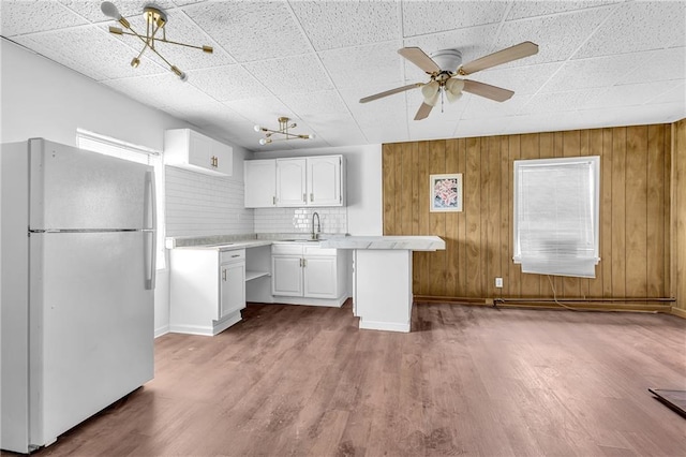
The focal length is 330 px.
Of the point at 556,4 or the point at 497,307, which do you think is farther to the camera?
the point at 497,307

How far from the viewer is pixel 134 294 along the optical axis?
222 cm

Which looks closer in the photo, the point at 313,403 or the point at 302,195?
the point at 313,403

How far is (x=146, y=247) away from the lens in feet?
7.51

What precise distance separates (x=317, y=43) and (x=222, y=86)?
3.76 ft

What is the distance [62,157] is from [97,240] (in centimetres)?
50

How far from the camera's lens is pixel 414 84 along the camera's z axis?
8.54ft

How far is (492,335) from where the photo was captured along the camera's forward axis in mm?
3465

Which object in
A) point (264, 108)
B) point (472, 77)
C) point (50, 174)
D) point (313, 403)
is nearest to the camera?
point (50, 174)

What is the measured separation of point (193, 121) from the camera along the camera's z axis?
156 inches

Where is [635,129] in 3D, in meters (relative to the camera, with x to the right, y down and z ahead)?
(3.77, -1.28, 4.26)

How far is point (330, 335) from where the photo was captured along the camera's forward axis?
3477mm

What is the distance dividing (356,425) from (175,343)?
218cm

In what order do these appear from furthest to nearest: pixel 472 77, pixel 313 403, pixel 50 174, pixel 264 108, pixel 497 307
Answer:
pixel 497 307 → pixel 264 108 → pixel 472 77 → pixel 313 403 → pixel 50 174

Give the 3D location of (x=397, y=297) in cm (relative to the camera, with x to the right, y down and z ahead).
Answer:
(58, 74, 355)

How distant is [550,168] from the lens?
4484 millimetres

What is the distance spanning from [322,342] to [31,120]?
2914 mm

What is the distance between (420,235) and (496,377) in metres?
2.66

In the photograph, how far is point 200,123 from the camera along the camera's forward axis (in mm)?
4043

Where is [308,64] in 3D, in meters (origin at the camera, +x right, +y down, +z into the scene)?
(-0.27, -1.27, 2.57)

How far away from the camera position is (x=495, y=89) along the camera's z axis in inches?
95.8

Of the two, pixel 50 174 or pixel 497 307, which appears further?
pixel 497 307

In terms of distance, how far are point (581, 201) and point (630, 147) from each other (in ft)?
2.91
